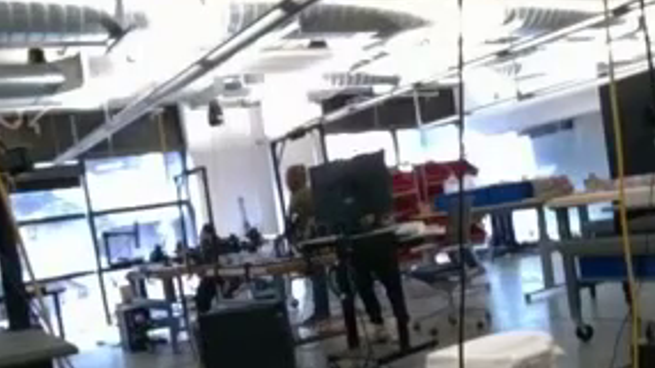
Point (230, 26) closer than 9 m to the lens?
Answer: Yes
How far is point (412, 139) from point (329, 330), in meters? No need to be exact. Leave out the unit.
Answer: 1.5
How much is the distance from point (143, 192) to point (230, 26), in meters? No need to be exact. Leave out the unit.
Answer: 1.4
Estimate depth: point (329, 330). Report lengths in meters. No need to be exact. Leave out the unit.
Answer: 5.1
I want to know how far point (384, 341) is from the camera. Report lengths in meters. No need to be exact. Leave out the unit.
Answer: 5.0
